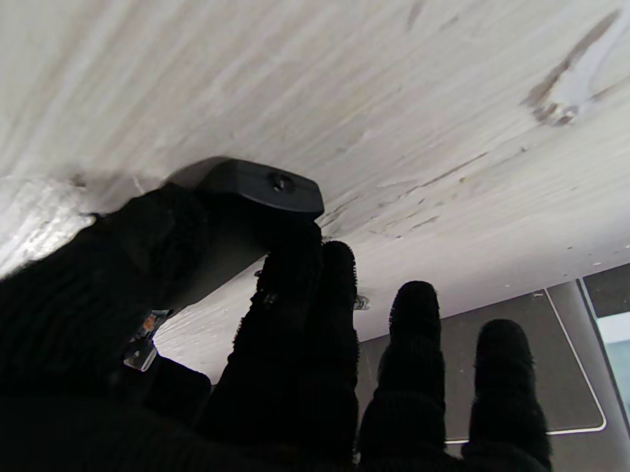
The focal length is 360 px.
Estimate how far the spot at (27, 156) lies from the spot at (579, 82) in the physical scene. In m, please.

0.140

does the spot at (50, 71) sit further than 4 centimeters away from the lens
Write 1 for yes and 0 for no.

1

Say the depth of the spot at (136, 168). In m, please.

0.090

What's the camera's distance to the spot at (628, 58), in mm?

94

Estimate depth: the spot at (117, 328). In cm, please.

6.1

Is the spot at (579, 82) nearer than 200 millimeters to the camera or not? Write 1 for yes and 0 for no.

1

